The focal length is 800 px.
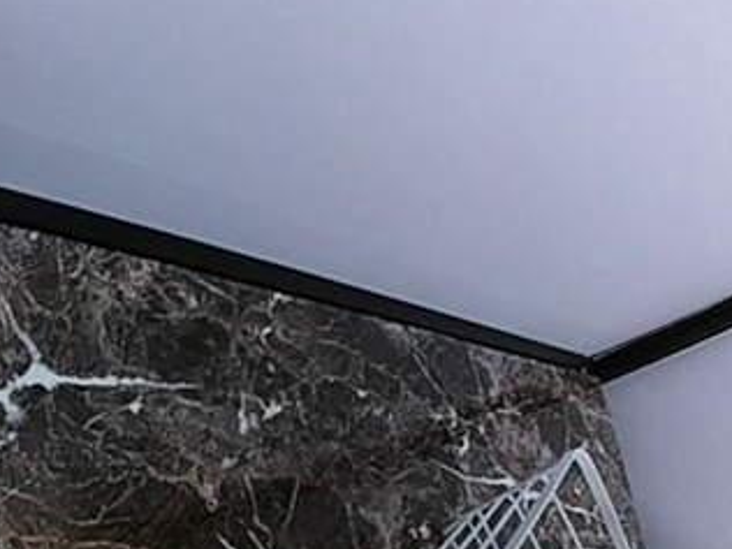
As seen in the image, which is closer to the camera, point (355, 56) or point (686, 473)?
point (355, 56)

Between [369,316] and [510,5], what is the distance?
0.958ft

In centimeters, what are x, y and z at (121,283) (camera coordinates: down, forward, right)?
(0.5, 43.6, -13.8)

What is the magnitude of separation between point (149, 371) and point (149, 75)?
0.16 m

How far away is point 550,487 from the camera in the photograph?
48.2 centimetres

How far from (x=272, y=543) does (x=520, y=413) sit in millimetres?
370

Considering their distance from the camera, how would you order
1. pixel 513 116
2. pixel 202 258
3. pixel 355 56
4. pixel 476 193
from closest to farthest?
pixel 355 56, pixel 513 116, pixel 202 258, pixel 476 193

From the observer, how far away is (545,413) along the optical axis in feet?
2.60

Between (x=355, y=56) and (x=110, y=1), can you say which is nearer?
(x=110, y=1)

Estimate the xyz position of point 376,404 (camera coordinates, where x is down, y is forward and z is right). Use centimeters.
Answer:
(9.4, 57.4, 0.8)

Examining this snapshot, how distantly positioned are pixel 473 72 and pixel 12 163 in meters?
0.26

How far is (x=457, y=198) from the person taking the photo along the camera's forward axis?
55.9 cm

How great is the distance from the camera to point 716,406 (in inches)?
36.61

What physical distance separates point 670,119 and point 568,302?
0.31 metres

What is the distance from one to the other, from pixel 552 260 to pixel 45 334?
462 mm

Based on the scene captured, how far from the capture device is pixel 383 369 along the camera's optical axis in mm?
601

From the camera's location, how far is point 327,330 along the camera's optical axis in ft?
1.86

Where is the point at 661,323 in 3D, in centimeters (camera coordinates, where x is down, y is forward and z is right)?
(5.7, 95.7, 37.3)

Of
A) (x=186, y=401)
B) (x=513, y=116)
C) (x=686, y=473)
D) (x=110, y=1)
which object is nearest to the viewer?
(x=110, y=1)

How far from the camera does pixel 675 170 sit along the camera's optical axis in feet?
1.97

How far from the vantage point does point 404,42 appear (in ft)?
1.32

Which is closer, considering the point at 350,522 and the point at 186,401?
the point at 186,401

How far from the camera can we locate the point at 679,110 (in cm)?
51.8
